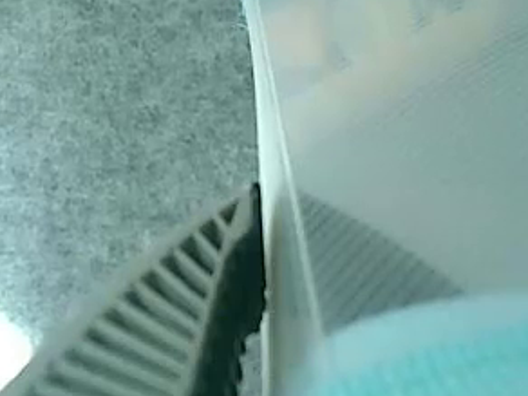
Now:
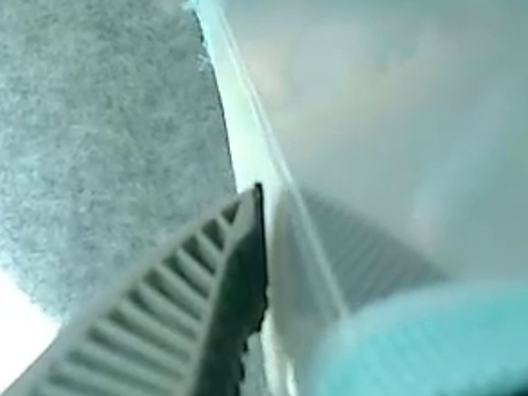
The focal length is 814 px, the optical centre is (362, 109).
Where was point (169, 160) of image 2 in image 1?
[154, 154]
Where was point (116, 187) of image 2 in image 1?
[94, 183]
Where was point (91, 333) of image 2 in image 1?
on the gripper
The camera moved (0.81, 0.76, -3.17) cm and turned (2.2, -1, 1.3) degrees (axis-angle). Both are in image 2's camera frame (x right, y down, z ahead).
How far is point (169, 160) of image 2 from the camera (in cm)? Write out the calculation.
Same point in image 1: (154, 154)
Lens distortion: small
Without the rotation = (154, 154) rotated by (-2.2, 1, -1.3) degrees = (170, 190)
Disparity in y = 190 - 160 = 30 px
Pixels from centre = 190 - 109 = 81 px
Depth = (focal length * move down - pixels from centre * move ahead) / disparity = (814 * 0.76 - 81 * (-3.17)) / 30 = (618.64 - (-256.77)) / 30 = 875.41 / 30 = 29.2 cm
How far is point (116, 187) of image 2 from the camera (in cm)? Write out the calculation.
Same point in image 1: (94, 183)
Lens distortion: small
Without the rotation = (94, 183) rotated by (-2.2, 1, -1.3) degrees = (111, 220)
Disparity in y = 220 - 187 = 33 px
Pixels from centre = 220 - 109 = 111 px
Depth = (focal length * move down - pixels from centre * move ahead) / disparity = (814 * 0.76 - 111 * (-3.17)) / 33 = (618.64 - (-351.87)) / 33 = 970.51 / 33 = 29.4 cm
